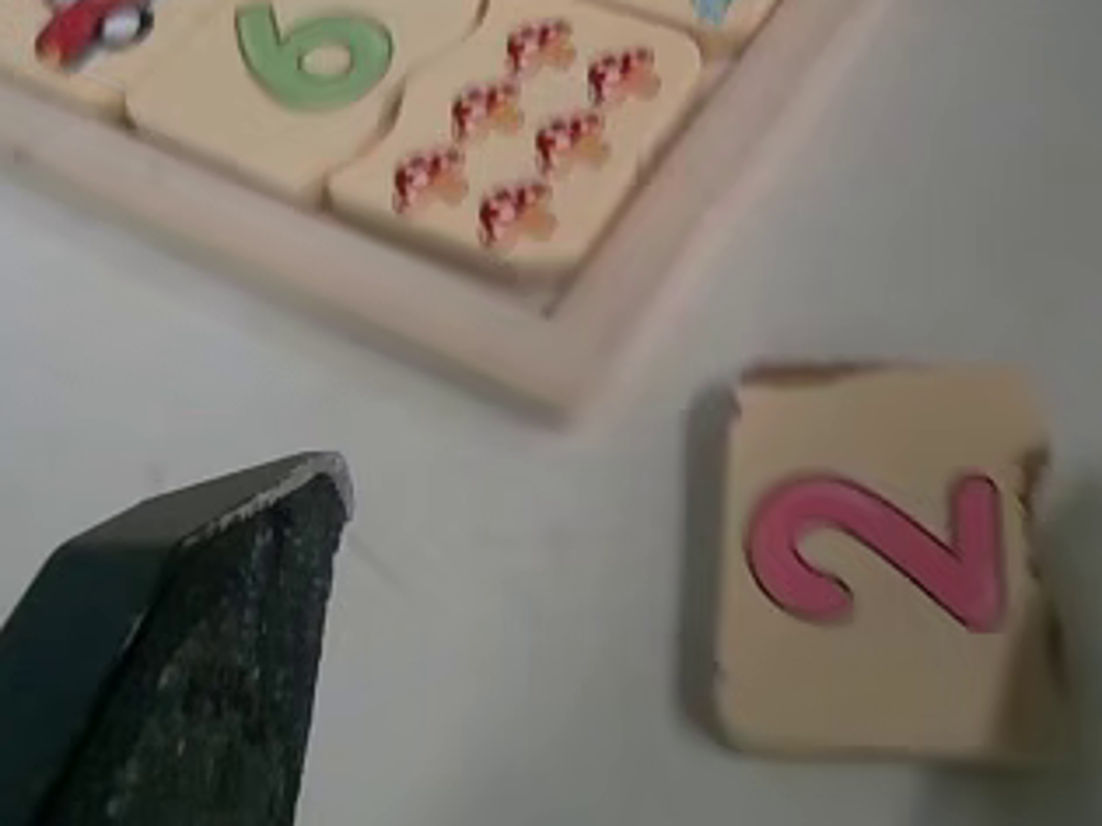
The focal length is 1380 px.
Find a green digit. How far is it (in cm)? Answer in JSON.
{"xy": [278, 57], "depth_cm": 15.1}
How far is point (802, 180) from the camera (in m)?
0.145
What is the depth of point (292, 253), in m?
0.138
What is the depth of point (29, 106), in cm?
15.1
